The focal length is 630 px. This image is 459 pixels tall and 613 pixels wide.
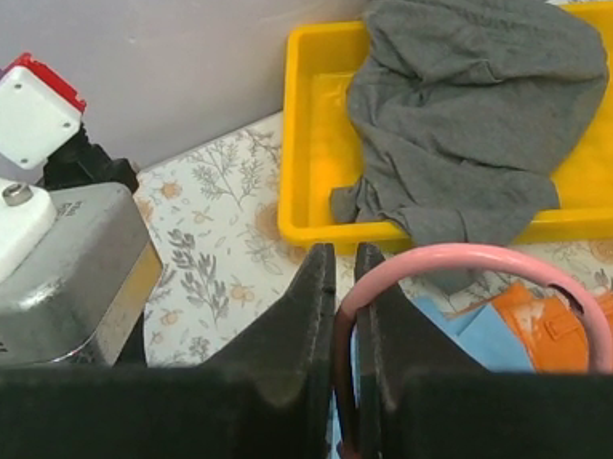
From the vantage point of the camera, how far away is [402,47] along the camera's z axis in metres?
0.57

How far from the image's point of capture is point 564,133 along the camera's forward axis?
22.02 inches

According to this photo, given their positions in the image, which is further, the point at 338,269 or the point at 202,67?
the point at 202,67

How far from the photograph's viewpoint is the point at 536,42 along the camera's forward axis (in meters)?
0.56

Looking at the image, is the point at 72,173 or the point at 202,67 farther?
the point at 202,67

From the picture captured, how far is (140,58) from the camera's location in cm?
58.2

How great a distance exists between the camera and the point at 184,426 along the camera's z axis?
0.03m

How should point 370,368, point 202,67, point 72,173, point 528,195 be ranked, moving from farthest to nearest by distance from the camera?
1. point 202,67
2. point 528,195
3. point 72,173
4. point 370,368

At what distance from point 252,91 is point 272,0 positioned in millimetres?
113

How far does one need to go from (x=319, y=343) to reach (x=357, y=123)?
1.603 ft

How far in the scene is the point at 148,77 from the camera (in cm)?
60.3

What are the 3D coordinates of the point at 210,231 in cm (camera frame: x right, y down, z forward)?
(-8.9, 0.1, 59.9)

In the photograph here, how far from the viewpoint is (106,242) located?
0.432 ft

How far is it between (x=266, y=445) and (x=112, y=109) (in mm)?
615

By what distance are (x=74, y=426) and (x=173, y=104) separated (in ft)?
2.09

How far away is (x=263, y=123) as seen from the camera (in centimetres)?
65.5

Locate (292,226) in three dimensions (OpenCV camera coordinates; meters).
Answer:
(-0.011, -0.003, 0.515)

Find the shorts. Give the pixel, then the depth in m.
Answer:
(490, 339), 0.455 m
